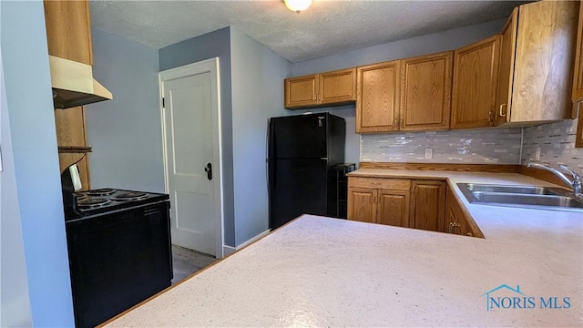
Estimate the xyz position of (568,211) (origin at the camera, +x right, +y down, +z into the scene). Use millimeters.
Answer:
(1237, 213, 1050)

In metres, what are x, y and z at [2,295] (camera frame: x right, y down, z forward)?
(-1.18, 0.54, 0.96)

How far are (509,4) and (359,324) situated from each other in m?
2.88

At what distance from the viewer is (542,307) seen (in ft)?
1.50

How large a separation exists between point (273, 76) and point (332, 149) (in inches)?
47.3

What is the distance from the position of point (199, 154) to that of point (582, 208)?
9.42ft

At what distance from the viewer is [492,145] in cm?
243

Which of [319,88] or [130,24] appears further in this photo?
[319,88]

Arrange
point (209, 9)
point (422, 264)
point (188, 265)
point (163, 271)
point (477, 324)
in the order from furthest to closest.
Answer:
point (188, 265) > point (209, 9) > point (163, 271) > point (422, 264) > point (477, 324)

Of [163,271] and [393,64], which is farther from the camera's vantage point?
[393,64]

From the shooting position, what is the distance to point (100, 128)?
7.50ft

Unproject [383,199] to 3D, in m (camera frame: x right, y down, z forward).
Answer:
(0.93, 0.36, 2.40)

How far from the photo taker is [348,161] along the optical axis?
123 inches

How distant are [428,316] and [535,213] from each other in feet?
3.33

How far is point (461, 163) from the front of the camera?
2.56m

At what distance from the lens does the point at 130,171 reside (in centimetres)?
254

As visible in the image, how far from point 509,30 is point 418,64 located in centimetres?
80

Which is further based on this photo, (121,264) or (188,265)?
(188,265)

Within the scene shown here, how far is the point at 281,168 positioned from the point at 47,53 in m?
2.11

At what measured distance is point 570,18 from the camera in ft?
4.83

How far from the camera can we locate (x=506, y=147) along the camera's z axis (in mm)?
2369

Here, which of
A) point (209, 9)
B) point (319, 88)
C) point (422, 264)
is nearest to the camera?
point (422, 264)

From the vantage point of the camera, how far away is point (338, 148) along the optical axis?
292 centimetres
